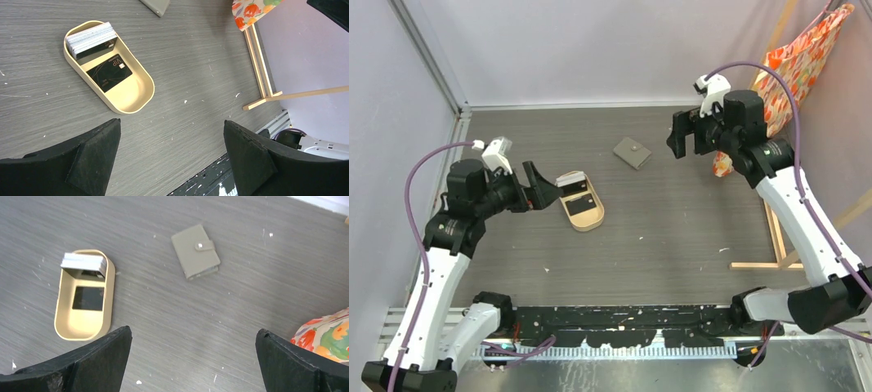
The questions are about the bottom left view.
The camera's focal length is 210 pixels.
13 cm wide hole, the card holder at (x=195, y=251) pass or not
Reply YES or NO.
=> YES
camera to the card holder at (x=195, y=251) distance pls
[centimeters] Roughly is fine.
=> 46
